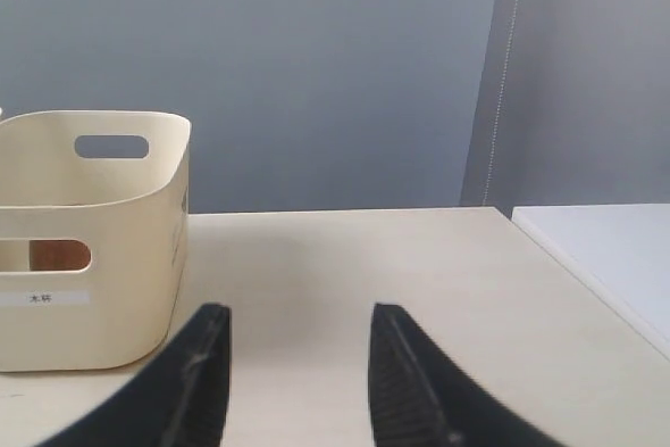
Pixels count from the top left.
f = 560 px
How much left-right adjustment before the fingers are lined up with the cup at column 59, row 256, in millimetres? Roughly is fine.
Left by 212 mm.
How far ahead of the fingertips, in the direction they point, is the cup at column 59, row 256, in millimetres? Roughly is fine.
~347 mm.
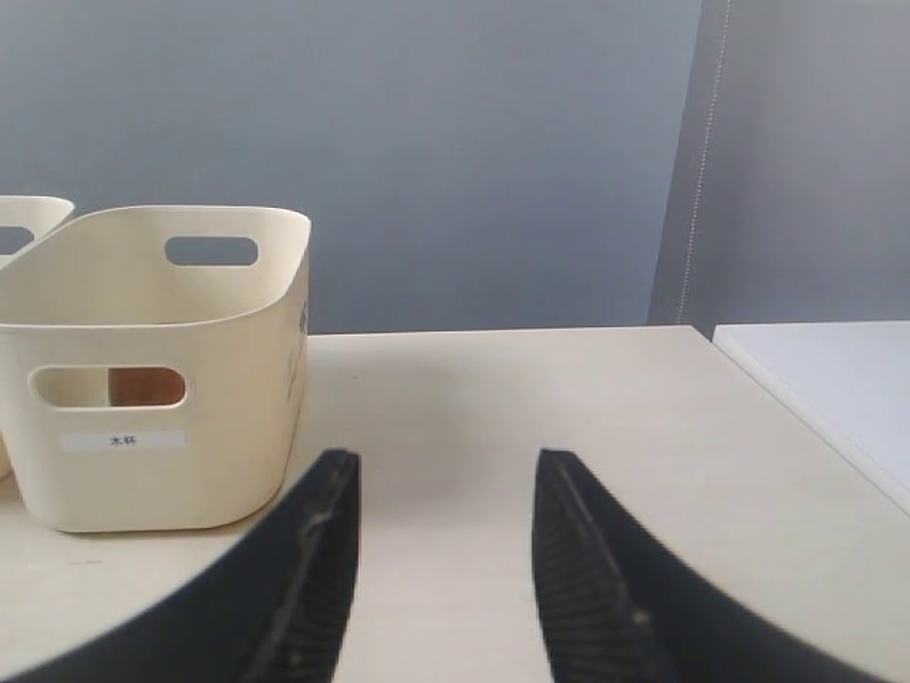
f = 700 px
How much left-right adjustment before the fingers are lined up with the wooden cup at column 140, row 387, in millimetres? Roughly is fine.
Left by 218 mm.
How far ahead of the fingertips, in the direction they point, is the wooden cup at column 140, row 387, in millimetres? Roughly is fine.
~353 mm.
